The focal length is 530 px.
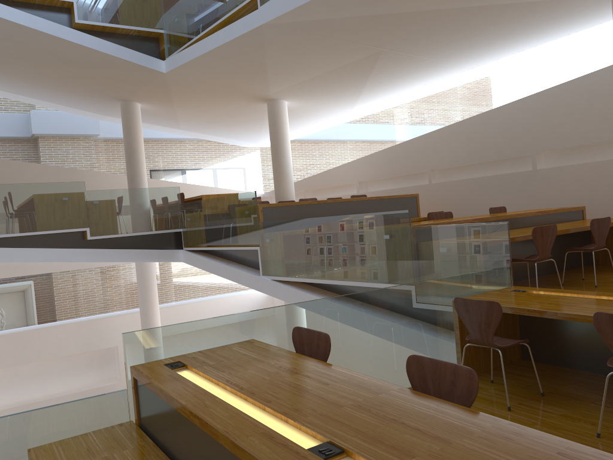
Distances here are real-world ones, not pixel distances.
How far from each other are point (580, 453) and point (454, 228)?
139 inches

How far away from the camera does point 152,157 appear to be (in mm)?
14117

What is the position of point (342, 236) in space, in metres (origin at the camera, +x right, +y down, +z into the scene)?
(0.41, 0.08, 6.18)

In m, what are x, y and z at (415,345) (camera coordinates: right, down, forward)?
(0.82, 0.87, 3.98)

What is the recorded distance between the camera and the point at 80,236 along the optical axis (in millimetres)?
8942

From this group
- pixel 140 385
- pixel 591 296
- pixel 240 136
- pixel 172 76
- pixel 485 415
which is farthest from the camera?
pixel 240 136

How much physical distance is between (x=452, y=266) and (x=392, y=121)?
21.5 ft

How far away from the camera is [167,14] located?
30.7 feet

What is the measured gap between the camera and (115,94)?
448 inches

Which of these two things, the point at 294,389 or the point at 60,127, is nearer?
the point at 294,389

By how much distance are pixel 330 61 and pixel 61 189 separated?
4800 millimetres

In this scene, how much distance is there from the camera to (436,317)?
161 inches

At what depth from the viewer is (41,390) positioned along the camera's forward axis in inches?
500

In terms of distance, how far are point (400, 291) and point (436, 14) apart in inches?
174

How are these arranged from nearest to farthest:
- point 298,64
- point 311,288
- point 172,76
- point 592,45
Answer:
point 311,288 < point 592,45 < point 298,64 < point 172,76

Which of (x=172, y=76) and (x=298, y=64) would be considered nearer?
(x=298, y=64)

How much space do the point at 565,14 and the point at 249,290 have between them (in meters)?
11.0

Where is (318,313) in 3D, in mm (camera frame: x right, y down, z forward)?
(79, 564, 3588)

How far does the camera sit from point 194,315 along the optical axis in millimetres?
14369

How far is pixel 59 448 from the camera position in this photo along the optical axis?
2.65 metres

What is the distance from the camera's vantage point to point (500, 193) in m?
8.82

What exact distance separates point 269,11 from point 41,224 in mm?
4848
